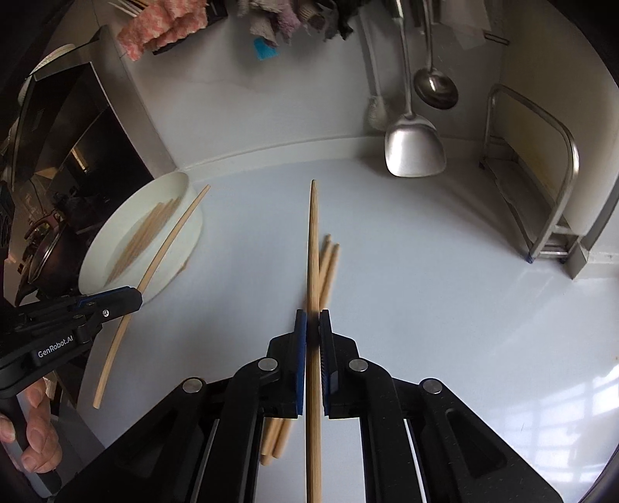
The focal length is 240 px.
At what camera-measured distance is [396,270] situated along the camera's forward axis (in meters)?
0.243

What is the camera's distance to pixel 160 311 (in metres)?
0.283

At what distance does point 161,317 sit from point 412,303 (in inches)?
12.43

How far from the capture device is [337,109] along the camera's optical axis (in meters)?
0.345

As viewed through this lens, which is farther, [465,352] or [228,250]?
[228,250]

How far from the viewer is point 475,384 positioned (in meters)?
0.151

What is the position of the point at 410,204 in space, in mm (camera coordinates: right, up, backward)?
(134, 78, -298)

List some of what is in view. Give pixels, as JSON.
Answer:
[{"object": "pink cloth", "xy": [162, 27]}]

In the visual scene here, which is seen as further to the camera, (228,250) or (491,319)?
(228,250)

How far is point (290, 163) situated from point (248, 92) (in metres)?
0.165

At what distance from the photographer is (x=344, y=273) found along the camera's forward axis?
10.09 inches

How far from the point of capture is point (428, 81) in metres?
0.223

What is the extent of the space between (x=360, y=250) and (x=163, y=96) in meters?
0.500

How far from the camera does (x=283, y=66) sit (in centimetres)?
29.1

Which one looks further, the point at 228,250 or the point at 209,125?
the point at 209,125

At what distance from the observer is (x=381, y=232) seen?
27.9cm

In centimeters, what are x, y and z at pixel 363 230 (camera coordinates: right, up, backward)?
(6.4, 4.0, -28.9)

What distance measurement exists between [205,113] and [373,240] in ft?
1.333
